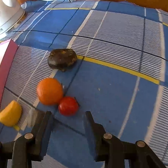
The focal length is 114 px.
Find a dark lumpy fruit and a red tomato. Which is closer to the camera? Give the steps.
Dark lumpy fruit: at (62, 59), depth ≈ 16.8 cm
Red tomato: at (68, 105), depth ≈ 14.4 cm
Compare the depths: 14.4 < 16.8
Closer to the camera: red tomato
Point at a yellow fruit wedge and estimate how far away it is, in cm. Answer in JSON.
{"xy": [10, 114], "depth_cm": 16.1}
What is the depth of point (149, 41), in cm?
16.2
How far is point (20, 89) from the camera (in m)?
0.20
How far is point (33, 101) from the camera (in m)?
0.18
